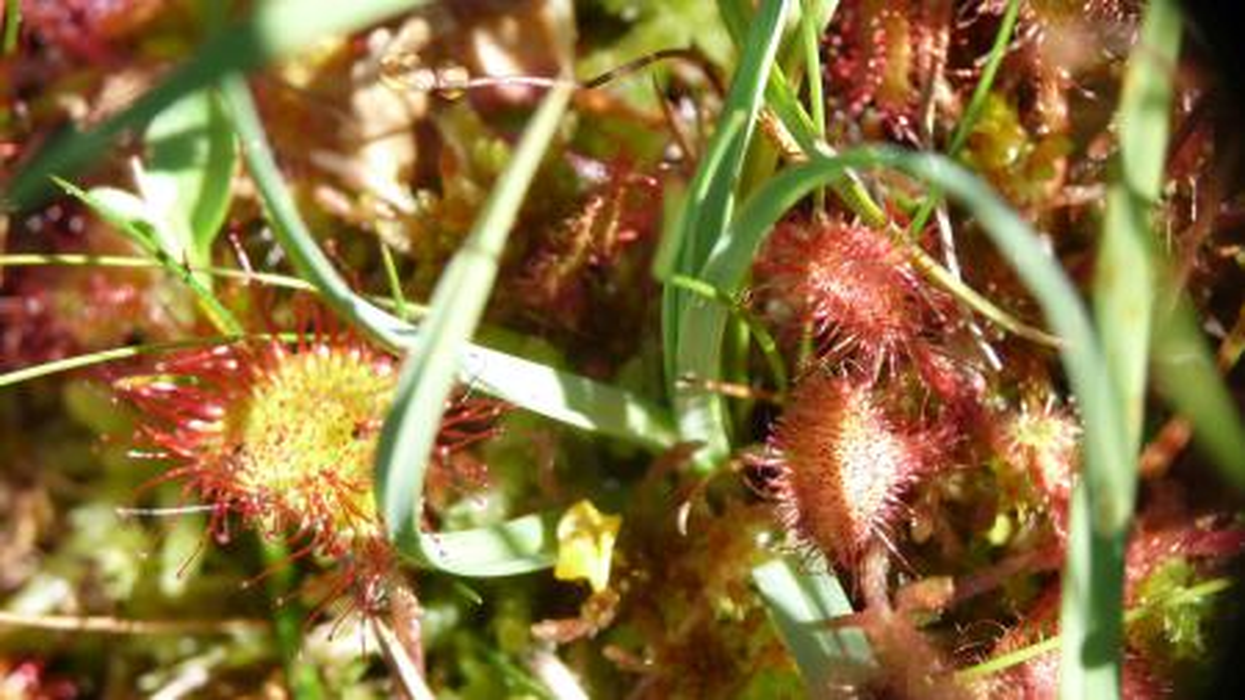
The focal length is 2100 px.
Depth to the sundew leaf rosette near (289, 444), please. 4.1 in
